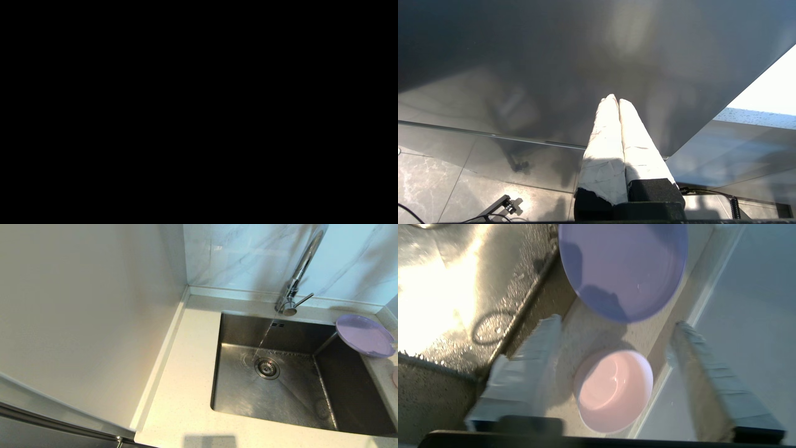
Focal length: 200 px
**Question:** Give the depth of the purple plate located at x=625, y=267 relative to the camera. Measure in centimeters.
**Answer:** 28.5 centimeters

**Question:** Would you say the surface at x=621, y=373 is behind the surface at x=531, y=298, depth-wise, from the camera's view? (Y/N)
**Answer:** N

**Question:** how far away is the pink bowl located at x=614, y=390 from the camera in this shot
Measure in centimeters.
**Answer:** 32.8 centimeters

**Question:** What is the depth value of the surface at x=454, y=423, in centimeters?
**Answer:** 28.9 centimeters

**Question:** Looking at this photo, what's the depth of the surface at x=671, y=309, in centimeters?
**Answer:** 33.0 centimeters

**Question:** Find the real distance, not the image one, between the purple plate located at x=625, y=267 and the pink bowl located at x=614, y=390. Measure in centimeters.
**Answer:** 19.2 centimeters

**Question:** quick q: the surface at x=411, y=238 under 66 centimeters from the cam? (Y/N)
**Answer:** Y

